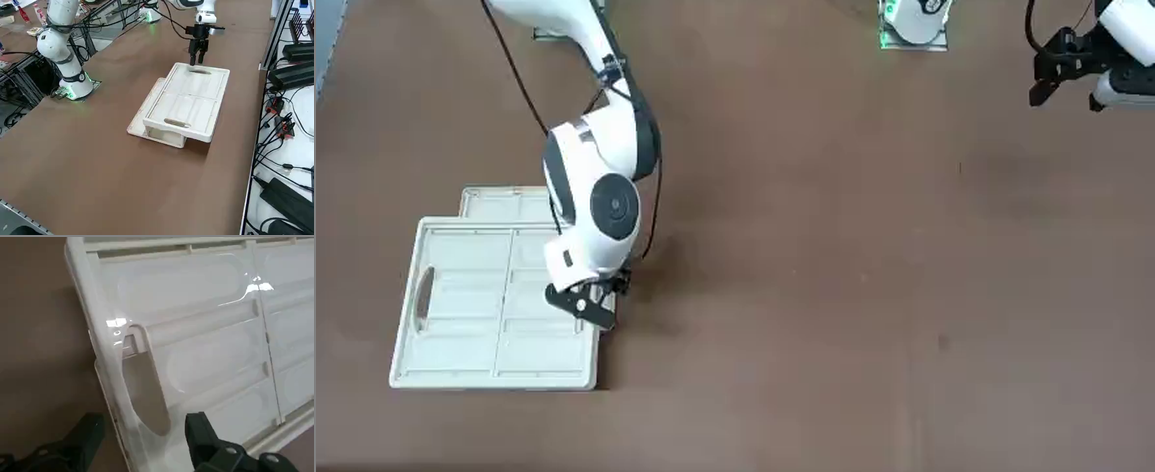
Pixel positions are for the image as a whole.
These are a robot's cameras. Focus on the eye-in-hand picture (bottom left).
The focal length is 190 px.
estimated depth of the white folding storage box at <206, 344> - 0.208 m.
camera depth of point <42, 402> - 0.256 m.
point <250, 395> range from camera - 0.239 m.
